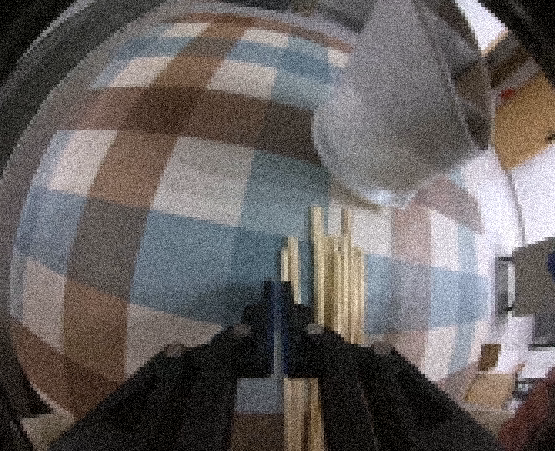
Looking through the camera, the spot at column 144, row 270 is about 130 mm away.
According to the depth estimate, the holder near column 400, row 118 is 99 mm from the camera.
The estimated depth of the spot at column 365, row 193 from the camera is 167 mm.
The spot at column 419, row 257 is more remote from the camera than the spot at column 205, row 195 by 33 mm.
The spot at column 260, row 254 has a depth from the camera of 153 mm.
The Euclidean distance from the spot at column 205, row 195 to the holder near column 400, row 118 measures 141 mm.
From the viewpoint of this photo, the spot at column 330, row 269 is 162 mm away.
